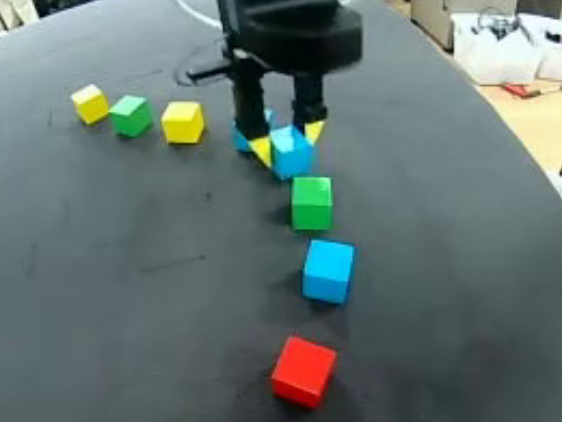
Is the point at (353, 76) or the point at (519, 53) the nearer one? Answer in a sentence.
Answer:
Weighing the point at (353, 76) against the point at (519, 53) for camera distance, the nearer is the point at (353, 76).
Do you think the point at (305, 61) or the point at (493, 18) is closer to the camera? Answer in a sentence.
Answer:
Of the point at (305, 61) and the point at (493, 18), nearest the camera position is the point at (305, 61).
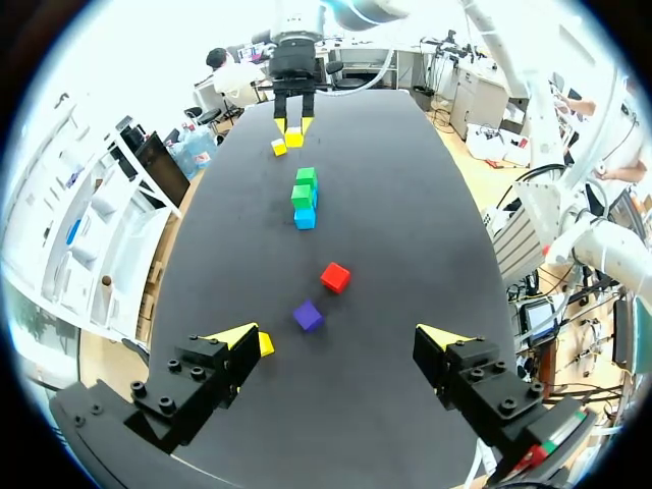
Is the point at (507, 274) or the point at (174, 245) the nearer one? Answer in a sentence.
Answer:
Weighing the point at (507, 274) against the point at (174, 245) for camera distance, the nearer is the point at (174, 245).
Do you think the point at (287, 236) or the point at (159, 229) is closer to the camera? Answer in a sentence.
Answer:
Of the point at (287, 236) and the point at (159, 229), nearest the camera position is the point at (287, 236).
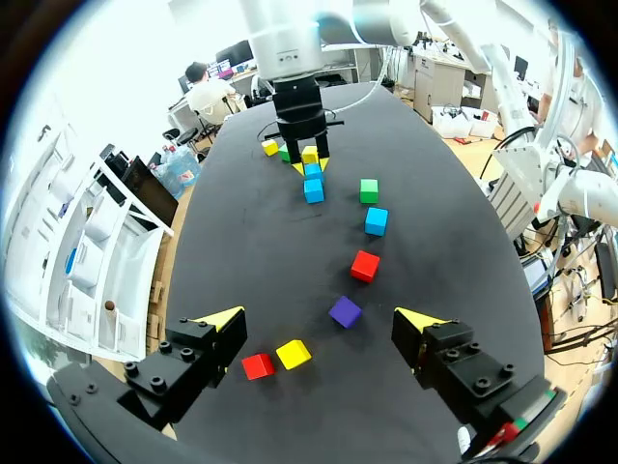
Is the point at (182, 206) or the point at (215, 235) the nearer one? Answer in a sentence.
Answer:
Weighing the point at (182, 206) against the point at (215, 235) for camera distance, the nearer is the point at (215, 235).
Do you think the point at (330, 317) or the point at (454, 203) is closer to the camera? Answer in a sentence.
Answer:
Of the point at (330, 317) and the point at (454, 203), nearest the camera position is the point at (330, 317).
